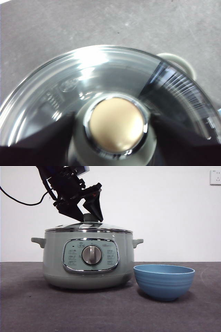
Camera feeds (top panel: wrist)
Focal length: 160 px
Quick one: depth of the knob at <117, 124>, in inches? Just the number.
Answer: 4.4
